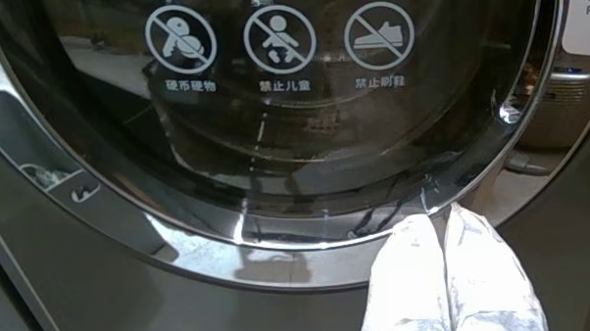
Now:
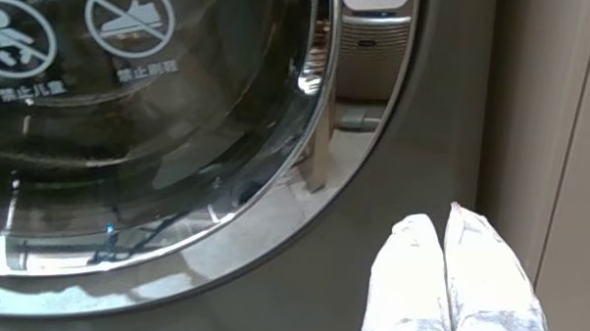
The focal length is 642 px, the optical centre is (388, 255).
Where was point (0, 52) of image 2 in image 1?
[271, 51]
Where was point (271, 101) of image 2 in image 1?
[466, 128]
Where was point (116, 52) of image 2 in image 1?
[359, 62]
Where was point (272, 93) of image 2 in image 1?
[468, 121]
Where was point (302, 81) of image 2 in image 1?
[502, 111]
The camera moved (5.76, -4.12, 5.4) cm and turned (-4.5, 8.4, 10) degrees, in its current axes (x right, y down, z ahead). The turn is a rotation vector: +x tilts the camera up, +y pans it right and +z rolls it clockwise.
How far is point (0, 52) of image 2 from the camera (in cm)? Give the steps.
Same point in image 1: (271, 51)
Lens distortion: small
With the camera's turn undone = (271, 51) rotated by (4.5, -8.4, -10) degrees = (124, 18)
Disparity in x = 124 - 0 = 124 px
Pixels from centre = 124 - 388 = -264 px
Depth = (focal length * move right - pixels from centre * move ahead) / disparity = (642 * 5.76 - (-264) * 5.4) / 124 = (3697.92 - (-1425.6)) / 124 = 5123.52 / 124 = 41.3 cm
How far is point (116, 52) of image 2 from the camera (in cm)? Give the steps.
Same point in image 1: (359, 62)
Lens distortion: small
With the camera's turn undone = (359, 62) rotated by (4.5, -8.4, -10) degrees = (222, 18)
Disparity in x = 222 - 116 = 106 px
Pixels from centre = 222 - 388 = -166 px
Depth = (focal length * move right - pixels from centre * move ahead) / disparity = (642 * 5.76 - (-166) * 5.4) / 106 = (3697.92 - (-896.4)) / 106 = 4594.32 / 106 = 43.3 cm
